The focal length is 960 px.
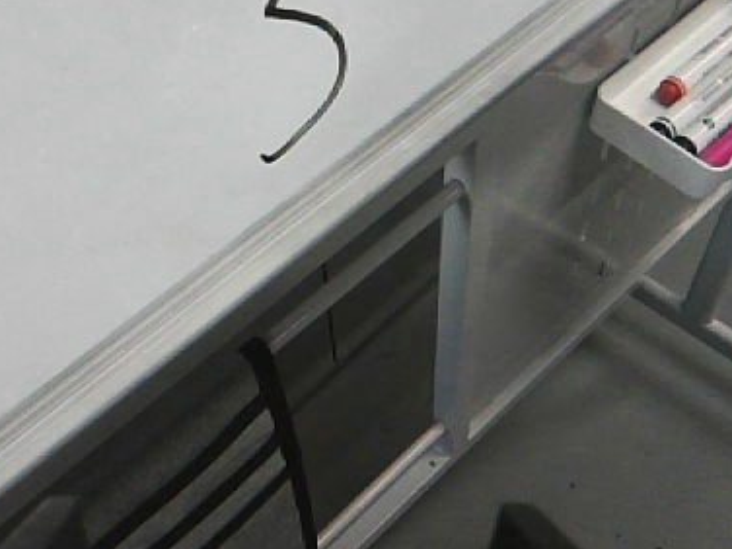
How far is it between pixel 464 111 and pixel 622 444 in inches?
35.24

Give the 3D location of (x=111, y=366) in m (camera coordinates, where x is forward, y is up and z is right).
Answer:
(0.304, -0.030, -0.082)

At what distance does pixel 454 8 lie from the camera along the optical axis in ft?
1.189

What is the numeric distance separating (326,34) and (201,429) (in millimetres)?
186

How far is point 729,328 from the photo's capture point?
3.870ft

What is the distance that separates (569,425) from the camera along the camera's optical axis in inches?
47.12

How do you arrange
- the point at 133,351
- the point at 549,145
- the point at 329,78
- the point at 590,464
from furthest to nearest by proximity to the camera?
the point at 590,464 > the point at 549,145 > the point at 329,78 > the point at 133,351

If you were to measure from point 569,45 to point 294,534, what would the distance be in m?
0.323

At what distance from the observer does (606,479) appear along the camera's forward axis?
1154 millimetres

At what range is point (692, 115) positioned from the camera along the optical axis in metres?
0.552

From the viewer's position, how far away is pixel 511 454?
3.859 ft

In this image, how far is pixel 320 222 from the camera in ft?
1.109

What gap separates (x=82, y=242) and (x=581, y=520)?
941 millimetres

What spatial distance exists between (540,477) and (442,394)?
54.2cm

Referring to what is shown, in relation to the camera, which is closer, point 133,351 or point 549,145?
point 133,351

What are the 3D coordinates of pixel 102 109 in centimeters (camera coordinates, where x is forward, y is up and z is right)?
(29.2, 5.1, -8.1)

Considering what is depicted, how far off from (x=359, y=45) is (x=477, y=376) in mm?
378

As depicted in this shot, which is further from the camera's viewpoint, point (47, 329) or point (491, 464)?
point (491, 464)

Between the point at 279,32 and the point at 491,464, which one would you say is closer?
the point at 279,32

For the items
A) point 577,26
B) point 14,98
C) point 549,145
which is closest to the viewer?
point 14,98

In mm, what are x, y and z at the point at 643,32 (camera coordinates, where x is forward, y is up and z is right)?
(556, 135, 153)

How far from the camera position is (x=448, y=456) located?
730mm

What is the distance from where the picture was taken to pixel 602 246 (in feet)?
2.376
